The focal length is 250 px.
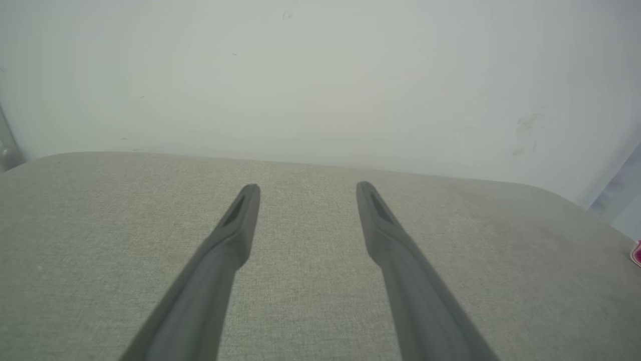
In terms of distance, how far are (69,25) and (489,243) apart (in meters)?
0.86

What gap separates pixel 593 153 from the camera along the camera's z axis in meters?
0.82

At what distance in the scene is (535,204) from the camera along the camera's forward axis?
47.3 cm

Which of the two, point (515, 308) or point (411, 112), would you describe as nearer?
point (515, 308)

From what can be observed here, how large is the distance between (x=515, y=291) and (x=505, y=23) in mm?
636

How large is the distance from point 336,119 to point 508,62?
474 mm

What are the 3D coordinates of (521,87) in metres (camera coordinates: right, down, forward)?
(0.560, -0.236, 0.664)

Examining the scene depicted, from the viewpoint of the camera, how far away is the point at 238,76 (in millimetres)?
565

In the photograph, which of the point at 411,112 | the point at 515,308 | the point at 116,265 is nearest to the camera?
the point at 116,265

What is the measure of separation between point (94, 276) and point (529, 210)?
0.63 meters

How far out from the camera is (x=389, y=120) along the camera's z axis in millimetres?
663

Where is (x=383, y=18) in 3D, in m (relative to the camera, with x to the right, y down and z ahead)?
(0.142, -0.347, 0.544)

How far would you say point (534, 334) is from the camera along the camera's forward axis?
223 millimetres

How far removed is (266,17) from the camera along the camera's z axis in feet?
1.69

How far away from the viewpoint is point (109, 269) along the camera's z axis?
212mm

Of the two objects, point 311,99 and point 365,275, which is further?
point 311,99

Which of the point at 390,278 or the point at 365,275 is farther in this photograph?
the point at 365,275

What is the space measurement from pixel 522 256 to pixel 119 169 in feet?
1.91

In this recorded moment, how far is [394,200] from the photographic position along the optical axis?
0.39 metres

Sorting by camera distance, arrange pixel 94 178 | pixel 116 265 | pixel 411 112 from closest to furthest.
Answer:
1. pixel 116 265
2. pixel 94 178
3. pixel 411 112

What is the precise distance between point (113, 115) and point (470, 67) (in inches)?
35.11

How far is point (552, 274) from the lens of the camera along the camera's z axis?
29.3cm

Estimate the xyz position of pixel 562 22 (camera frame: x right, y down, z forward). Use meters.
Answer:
(0.625, -0.387, 0.592)
